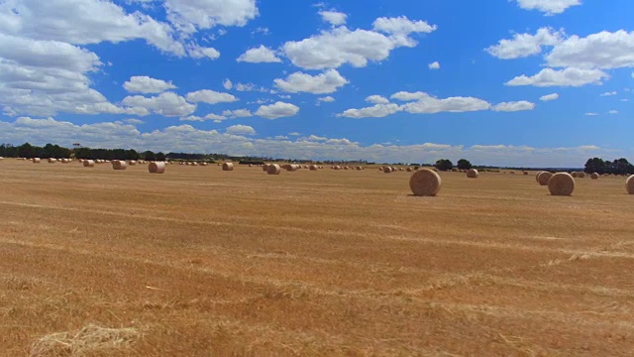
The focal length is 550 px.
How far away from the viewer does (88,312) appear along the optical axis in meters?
6.61

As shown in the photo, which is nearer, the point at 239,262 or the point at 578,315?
the point at 578,315

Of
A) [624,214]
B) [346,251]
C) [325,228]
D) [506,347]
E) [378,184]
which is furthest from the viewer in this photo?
[378,184]

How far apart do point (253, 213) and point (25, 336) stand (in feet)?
37.6

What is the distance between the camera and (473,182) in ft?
163

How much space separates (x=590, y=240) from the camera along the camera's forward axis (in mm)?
13297

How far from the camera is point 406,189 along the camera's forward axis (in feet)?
110

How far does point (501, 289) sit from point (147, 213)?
1146 centimetres

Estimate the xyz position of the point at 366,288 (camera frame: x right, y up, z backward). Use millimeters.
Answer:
(720, -1606, -8133)

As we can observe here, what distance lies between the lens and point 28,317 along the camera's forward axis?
6348 millimetres

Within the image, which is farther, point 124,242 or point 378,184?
point 378,184

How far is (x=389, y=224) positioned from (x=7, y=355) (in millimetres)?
11221

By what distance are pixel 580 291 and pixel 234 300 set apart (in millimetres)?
5088

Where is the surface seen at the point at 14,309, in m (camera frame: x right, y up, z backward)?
(-3.61, -1.57, -6.62)

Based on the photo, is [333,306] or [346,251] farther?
[346,251]

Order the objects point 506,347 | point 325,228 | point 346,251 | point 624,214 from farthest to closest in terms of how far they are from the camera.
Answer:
point 624,214 → point 325,228 → point 346,251 → point 506,347

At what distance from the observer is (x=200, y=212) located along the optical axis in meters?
17.3

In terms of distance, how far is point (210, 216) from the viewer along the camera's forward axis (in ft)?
53.4

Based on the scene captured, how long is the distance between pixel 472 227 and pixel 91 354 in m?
11.8

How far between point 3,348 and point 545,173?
51.9m

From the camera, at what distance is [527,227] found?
50.9 feet

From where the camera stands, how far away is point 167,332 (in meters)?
6.02

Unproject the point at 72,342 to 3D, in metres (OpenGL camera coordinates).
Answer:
(-2.46, -1.65, -5.59)
